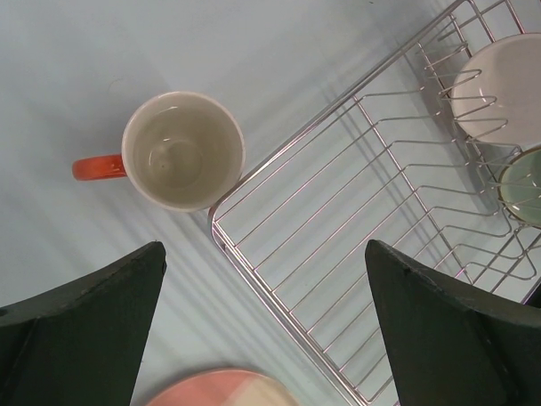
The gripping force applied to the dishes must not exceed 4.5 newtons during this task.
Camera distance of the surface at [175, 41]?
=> About 12.9 inches
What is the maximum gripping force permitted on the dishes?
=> 4.5 newtons
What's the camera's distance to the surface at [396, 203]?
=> About 16.4 inches
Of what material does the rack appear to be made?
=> The rack appears to be made of metal wire.
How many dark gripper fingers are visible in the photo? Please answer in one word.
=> Two
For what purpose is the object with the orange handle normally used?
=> Holding and drinking beverages
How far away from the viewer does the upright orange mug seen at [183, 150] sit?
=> About 12.8 inches
